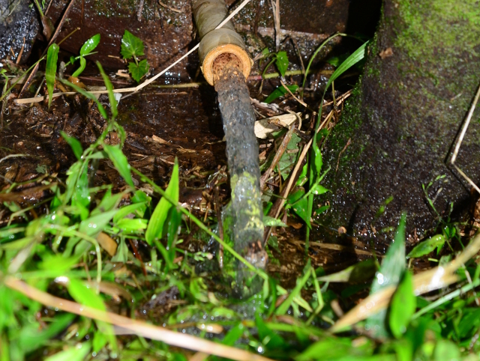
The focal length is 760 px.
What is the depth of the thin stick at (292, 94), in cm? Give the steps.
Edge pixels: (280, 82), (307, 108)
Actual size ≈ 5.0 cm
Size in the image = √((307 - 280)² + (108 - 82)²) = 37 px
Depth = focal length · actual size / size in the image = 760 · 5.0 / 37 = 102.7 cm
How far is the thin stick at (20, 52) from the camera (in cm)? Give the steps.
Edge pixels: (25, 37), (17, 64)
Actual size ≈ 4.1 cm
Size in the image = √((25 - 17)² + (64 - 37)²) = 28 px
Depth = focal length · actual size / size in the image = 760 · 4.1 / 28 = 111.3 cm
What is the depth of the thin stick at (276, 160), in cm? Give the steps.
Edge pixels: (294, 125), (260, 186)
Actual size ≈ 8.6 cm
Size in the image = √((294 - 260)² + (186 - 125)²) = 70 px
Depth = focal length · actual size / size in the image = 760 · 8.6 / 70 = 93.4 cm
